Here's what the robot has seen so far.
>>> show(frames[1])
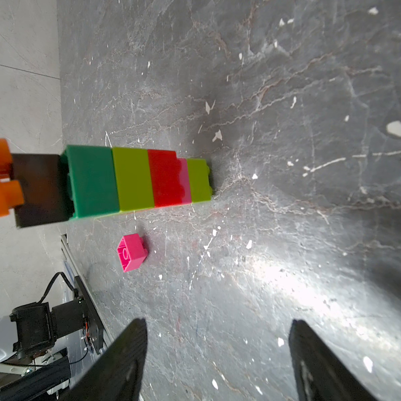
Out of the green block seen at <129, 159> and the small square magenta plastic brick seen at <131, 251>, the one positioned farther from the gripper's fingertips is the small square magenta plastic brick.
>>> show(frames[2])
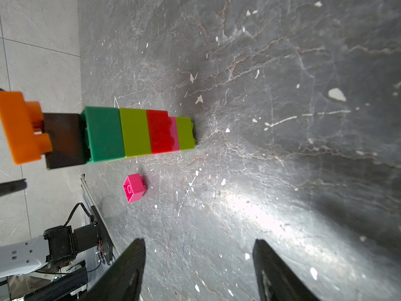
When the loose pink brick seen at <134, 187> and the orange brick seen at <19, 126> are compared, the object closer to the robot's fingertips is the orange brick.
